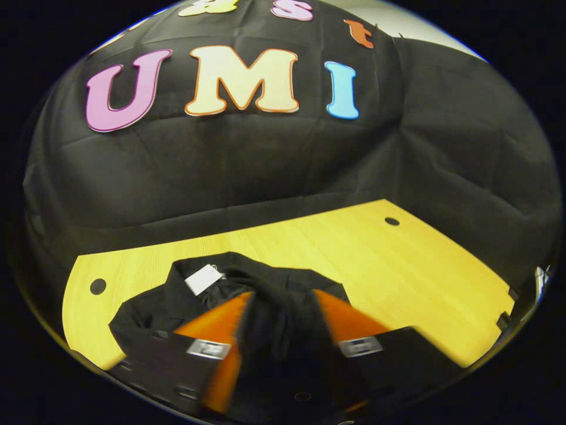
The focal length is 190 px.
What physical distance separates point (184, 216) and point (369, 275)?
1.774 ft

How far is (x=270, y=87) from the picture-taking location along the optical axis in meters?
0.421

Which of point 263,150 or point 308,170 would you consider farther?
point 308,170

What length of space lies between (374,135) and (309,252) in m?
0.582

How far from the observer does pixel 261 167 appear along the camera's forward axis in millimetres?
555

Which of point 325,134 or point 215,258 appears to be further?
point 325,134

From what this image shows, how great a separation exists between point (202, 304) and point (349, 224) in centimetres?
41.0

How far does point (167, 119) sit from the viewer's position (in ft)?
1.201

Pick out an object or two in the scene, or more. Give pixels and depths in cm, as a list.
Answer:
- white tag (203, 278): 28.9 cm
- black garment (170, 304): 22.4 cm
- yellow wooden table (376, 260): 35.8 cm

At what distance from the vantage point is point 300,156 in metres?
0.584

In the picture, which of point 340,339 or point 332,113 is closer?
point 340,339

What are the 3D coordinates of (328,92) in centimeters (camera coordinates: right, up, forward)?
(15.3, 45.1, 49.0)

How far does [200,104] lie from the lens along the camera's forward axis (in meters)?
0.379

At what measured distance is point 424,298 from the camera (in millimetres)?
250

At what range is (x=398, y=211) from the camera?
0.589 meters

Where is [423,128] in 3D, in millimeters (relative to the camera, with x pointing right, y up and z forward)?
(569, 387, 526)

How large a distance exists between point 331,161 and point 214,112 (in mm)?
436

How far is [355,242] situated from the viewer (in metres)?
0.412
